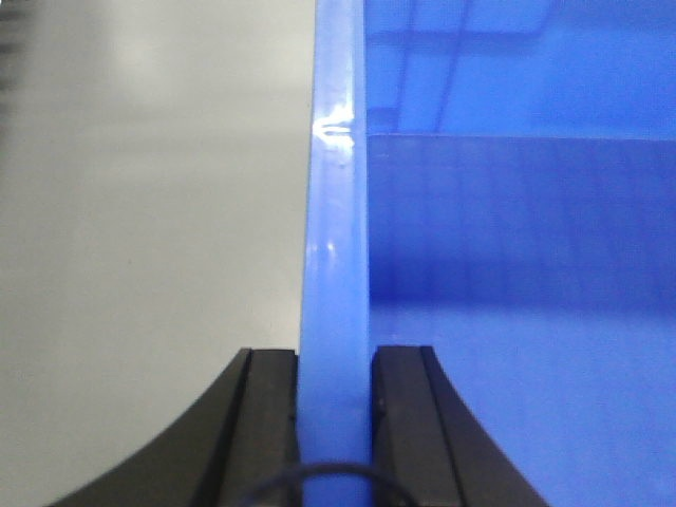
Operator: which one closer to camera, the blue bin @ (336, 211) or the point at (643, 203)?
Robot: the blue bin @ (336, 211)
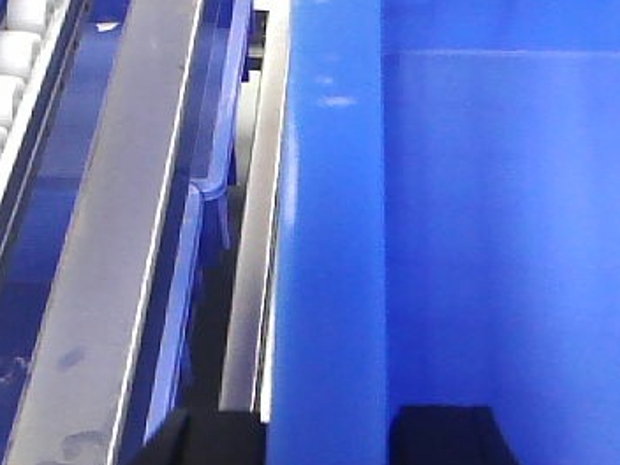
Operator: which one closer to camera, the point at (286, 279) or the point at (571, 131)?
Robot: the point at (286, 279)
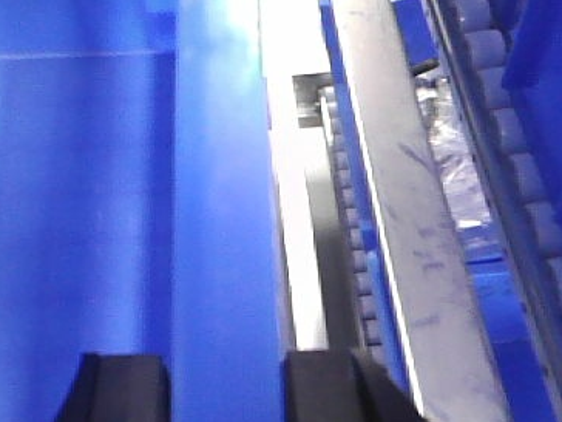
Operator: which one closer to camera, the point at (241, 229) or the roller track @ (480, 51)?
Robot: the point at (241, 229)
